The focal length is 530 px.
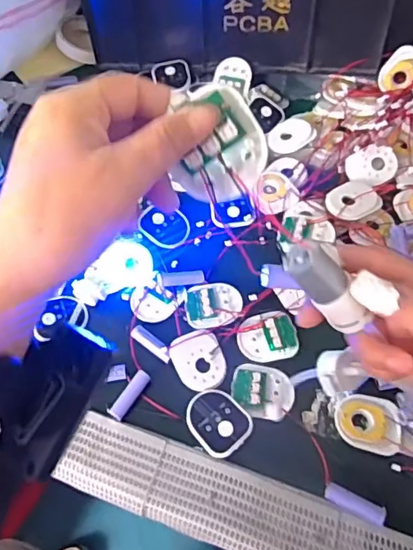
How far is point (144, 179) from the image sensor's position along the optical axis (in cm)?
21.9

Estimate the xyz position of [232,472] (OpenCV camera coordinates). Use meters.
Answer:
(0.022, 0.176, 0.487)

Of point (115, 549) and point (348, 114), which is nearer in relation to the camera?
point (348, 114)

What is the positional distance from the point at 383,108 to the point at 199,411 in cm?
39.5

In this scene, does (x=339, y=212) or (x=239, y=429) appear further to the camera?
(x=339, y=212)

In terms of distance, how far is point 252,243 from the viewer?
598 mm

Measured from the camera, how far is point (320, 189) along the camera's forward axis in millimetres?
614

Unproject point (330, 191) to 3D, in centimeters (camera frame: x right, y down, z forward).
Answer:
(14.2, -9.8, 61.3)

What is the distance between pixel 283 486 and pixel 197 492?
0.076 metres

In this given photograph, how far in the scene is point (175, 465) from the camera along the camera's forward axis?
0.489m

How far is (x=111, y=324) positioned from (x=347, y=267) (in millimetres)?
308

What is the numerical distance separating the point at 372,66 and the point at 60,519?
101.8 cm

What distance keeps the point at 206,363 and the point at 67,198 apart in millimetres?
346

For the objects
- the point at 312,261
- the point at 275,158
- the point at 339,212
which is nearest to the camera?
the point at 312,261

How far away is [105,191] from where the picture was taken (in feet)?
0.694

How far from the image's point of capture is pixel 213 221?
60.8 cm

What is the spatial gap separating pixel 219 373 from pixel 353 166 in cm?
29.2

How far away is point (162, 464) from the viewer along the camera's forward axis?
1.607ft

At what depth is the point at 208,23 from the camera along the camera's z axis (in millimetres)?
671

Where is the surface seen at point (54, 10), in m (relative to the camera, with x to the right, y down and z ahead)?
(-0.222, -0.386, 0.736)

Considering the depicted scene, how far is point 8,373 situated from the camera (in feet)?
0.746

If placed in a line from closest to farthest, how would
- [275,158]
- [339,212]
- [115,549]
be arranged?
[339,212]
[275,158]
[115,549]

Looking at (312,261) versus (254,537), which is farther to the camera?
(254,537)
